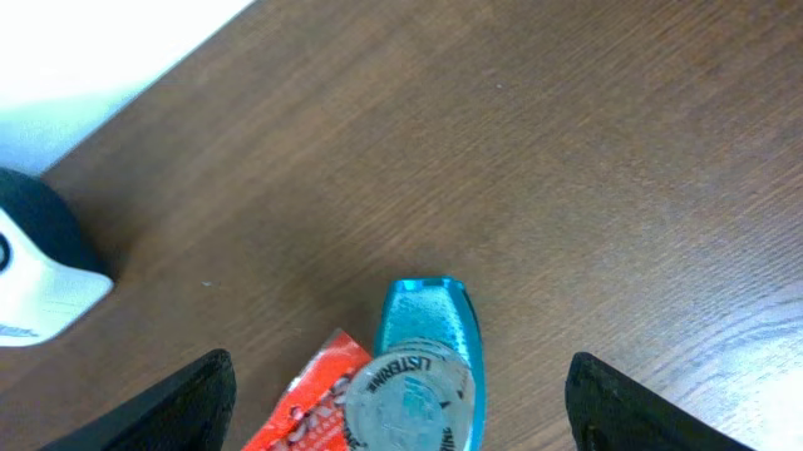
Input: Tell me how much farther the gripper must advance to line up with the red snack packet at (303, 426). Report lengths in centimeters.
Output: 10.0 centimeters.
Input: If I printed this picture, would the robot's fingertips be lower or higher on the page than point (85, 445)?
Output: Higher.
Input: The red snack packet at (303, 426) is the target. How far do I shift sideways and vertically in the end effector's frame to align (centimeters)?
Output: 5.8 centimeters to the left, 14.2 centimeters down.
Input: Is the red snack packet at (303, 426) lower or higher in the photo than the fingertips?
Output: Lower.
